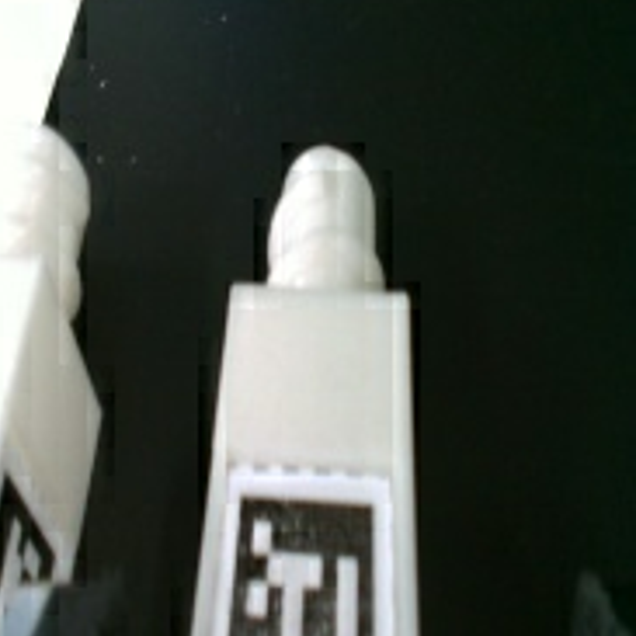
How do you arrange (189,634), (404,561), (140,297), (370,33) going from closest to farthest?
(404,561)
(189,634)
(140,297)
(370,33)

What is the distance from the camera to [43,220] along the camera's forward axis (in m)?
0.111

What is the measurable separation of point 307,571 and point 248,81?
0.335 feet

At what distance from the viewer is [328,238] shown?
10.1 centimetres

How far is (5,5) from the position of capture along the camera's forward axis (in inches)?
6.71

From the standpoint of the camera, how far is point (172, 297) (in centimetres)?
13.2

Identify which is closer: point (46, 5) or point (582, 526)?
point (582, 526)

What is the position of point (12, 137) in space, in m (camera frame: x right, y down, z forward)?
(-0.065, -0.022, 0.118)

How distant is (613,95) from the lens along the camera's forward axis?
0.498ft

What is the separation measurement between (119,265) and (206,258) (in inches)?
0.84

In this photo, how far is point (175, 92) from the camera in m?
0.157

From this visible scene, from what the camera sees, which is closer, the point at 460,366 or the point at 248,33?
the point at 460,366

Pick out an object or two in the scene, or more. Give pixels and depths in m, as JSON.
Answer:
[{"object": "white leg", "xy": [311, 436], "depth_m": 0.083}]

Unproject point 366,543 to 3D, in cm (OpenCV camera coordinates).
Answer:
(0.7, 1.8, 7.7)

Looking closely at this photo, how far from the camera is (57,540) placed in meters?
0.102

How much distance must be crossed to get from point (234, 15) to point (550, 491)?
0.383ft

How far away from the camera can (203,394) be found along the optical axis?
12.2 cm

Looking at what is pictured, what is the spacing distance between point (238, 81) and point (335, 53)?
0.029m
